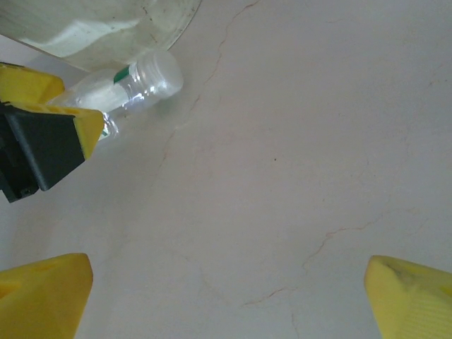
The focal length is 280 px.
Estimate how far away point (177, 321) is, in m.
0.23
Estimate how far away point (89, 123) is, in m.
0.20
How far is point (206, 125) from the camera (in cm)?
25.3
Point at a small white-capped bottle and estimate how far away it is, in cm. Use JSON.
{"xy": [123, 93], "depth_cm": 24.2}
